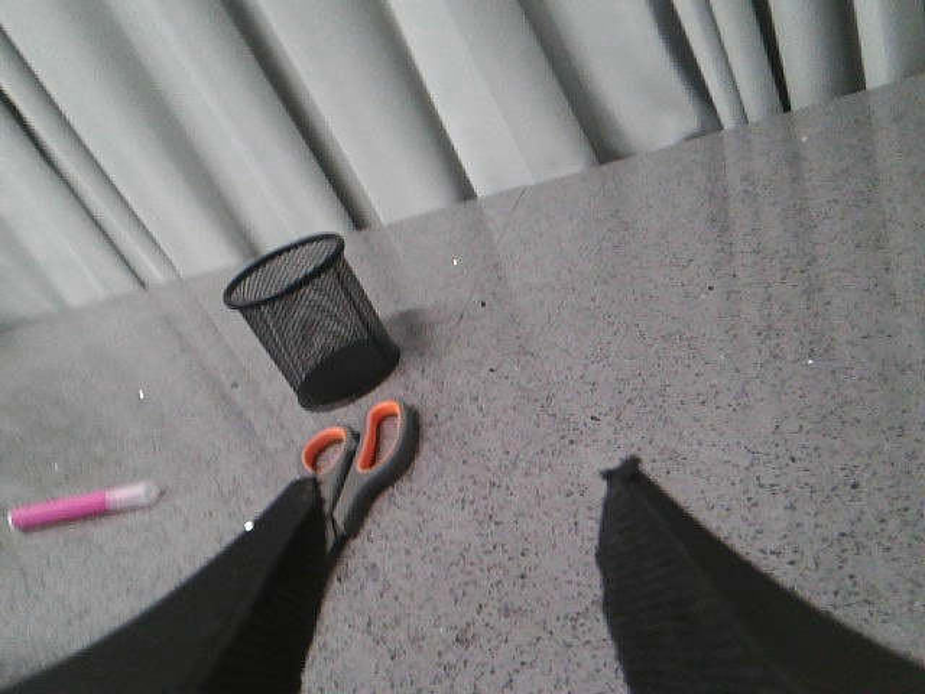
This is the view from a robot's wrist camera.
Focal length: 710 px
[request] how far r the fingers from the scissors located at (362, 450)
I need it in centimeters.
[reply] 31.6
[request] Is the gripper currently to the right of the bin located at (312, 323), so that it must move left? Write 1 for yes and 0 for no.
[reply] 1
[request] gripper pushed 20 cm where it points... still short of the bin located at (312, 323)? Write 1 for yes and 0 for no.
[reply] 1
